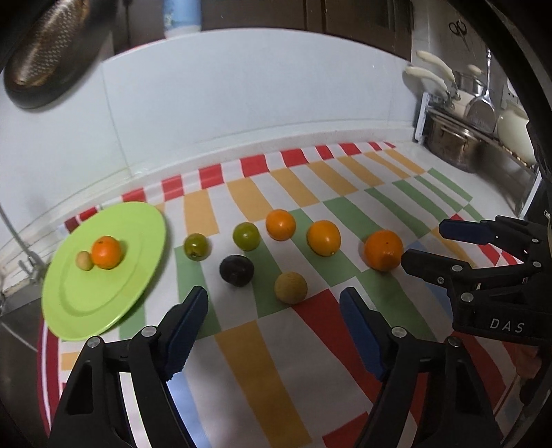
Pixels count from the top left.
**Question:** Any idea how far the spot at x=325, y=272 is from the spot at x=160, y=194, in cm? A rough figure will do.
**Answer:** 27 cm

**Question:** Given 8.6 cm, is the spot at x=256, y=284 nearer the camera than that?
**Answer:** No

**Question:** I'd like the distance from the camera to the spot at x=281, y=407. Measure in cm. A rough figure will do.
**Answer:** 11 cm

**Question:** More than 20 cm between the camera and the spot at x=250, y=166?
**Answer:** Yes

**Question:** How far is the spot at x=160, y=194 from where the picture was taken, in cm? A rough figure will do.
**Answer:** 29 cm

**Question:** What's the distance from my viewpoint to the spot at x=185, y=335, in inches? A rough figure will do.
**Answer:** 3 in

